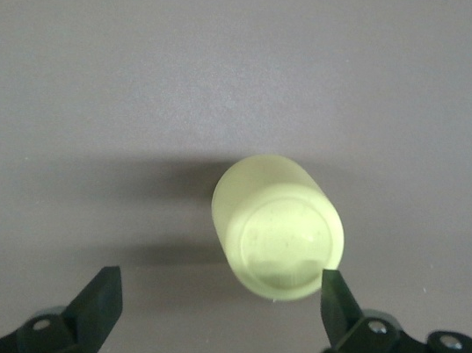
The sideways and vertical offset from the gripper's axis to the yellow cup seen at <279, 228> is 2.5 cm right and 2.6 cm up.
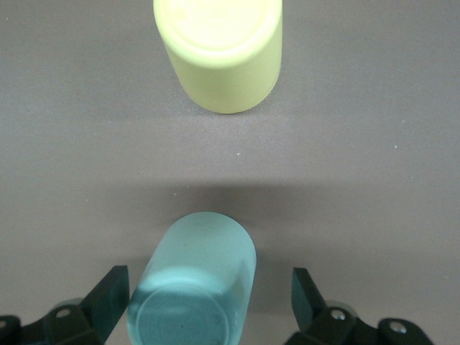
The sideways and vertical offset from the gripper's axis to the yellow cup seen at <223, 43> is 0.7 cm right and 12.0 cm up.
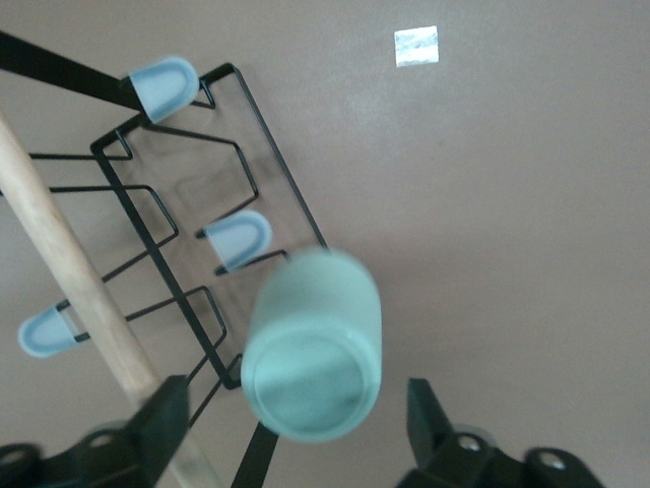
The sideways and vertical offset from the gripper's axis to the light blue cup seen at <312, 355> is 0.4 cm right and 1.3 cm up.
